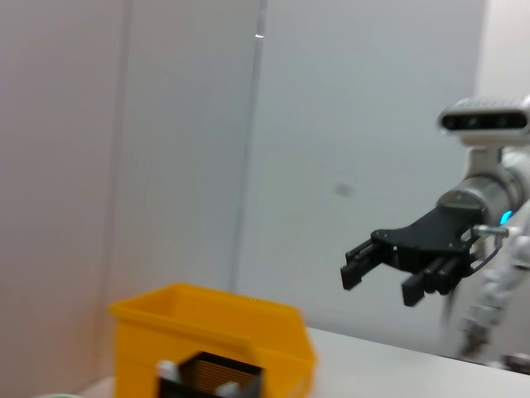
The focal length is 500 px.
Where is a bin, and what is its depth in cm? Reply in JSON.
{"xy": [215, 331], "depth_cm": 52.4}
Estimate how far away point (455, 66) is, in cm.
86.5
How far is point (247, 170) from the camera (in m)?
1.004
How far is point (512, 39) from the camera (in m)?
1.899
